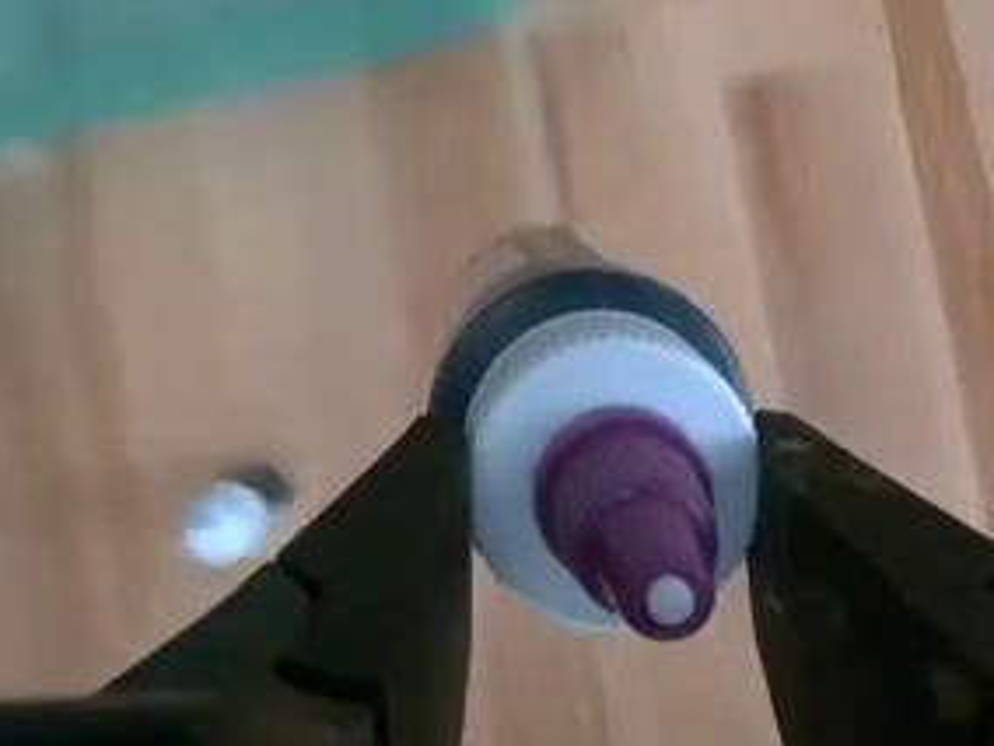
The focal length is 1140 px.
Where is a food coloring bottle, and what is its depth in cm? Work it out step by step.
Location: (593, 474)
Edges: (511, 590), (674, 292)
Size in pixels = √((674 - 511)² + (590 - 292)²) = 340 px
Real size ≈ 3.1 cm
Depth = focal length × real size / size in pixels = 1140 × 3.1 / 340 = 10.4 cm
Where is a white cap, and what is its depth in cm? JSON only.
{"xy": [561, 401], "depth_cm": 10.0}
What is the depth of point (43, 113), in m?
0.296
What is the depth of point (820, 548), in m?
0.080
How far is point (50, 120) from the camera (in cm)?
29.6
